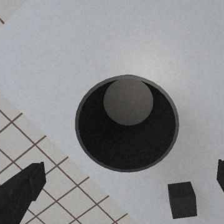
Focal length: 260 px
How far is the cup at <127, 123> located from point <157, 167> (m)?
Close to 0.072 meters.

how far is the block at <182, 199> from point <173, 178> in real life
Answer in m.
Around 0.032 meters, point to point.

Give me the direct distance from point <86, 76> to point <106, 195>. Answer in m.
It comes to 0.159 meters.

How far apart are point <91, 146> and point <58, 43> in real space, point to point (m)?
About 0.120 meters, straight-line.

